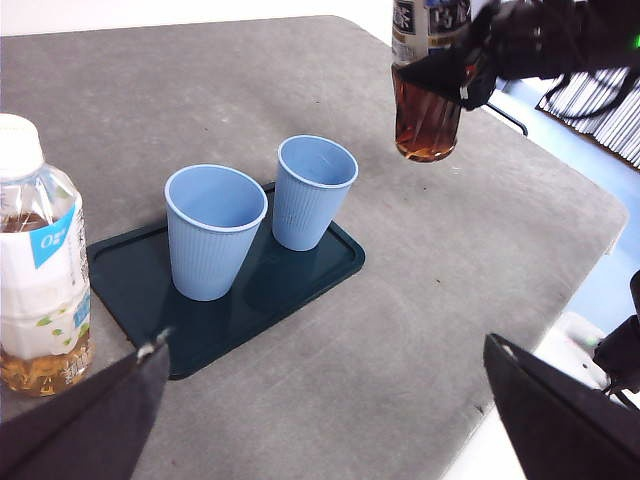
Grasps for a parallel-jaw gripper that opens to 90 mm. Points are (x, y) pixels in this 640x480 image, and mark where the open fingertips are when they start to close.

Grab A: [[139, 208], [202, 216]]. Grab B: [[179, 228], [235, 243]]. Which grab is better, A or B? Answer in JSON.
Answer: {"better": "A", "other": "too_narrow"}

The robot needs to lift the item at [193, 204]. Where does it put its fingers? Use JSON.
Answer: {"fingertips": [[162, 203], [265, 224]]}

